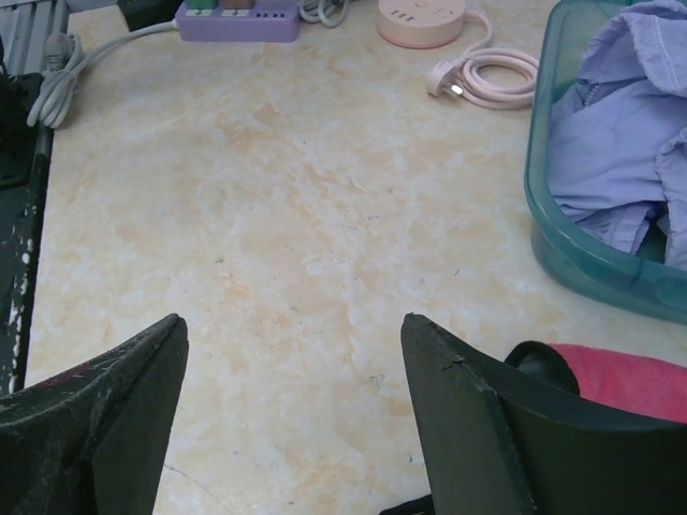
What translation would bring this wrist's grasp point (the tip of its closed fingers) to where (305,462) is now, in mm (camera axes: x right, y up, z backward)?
(-11, -118, -164)

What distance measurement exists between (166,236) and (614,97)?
0.41 m

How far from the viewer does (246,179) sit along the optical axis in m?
0.46

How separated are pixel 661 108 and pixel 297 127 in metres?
0.33

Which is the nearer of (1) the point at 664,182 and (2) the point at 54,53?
(1) the point at 664,182

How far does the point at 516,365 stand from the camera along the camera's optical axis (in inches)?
13.71

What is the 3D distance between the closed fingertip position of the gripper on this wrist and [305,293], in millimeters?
240

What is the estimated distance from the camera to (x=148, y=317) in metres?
0.38

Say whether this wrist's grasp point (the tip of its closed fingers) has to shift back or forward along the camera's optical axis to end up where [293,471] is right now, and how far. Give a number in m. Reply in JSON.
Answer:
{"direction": "forward", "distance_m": 0.161}

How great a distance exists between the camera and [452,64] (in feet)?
1.67

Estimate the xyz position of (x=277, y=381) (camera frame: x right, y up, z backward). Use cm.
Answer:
(-5.0, -9.3, -34.4)

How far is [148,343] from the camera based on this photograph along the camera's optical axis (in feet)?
0.36

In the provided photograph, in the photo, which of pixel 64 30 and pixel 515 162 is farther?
pixel 64 30

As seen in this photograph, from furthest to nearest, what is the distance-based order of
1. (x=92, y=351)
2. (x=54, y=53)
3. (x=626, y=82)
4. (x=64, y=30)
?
(x=64, y=30) > (x=54, y=53) > (x=626, y=82) > (x=92, y=351)

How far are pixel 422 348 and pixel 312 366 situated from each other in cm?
23.5

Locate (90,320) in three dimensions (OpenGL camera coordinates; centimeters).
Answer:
(-21.2, -5.3, -37.3)

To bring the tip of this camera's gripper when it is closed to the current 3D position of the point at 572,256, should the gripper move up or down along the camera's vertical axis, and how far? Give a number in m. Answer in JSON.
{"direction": "up", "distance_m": 0.022}

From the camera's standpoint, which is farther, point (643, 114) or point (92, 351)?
point (643, 114)

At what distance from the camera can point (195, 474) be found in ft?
1.01

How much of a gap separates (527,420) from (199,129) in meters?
0.50

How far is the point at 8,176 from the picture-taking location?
45.5 cm

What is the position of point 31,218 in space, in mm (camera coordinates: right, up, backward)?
(-308, 39, -434)

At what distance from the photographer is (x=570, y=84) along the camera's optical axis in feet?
1.53

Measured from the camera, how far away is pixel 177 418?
0.33 metres

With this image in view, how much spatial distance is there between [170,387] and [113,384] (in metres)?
0.04

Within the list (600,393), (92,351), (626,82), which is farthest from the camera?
(626,82)

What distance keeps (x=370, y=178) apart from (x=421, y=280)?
12.3 cm
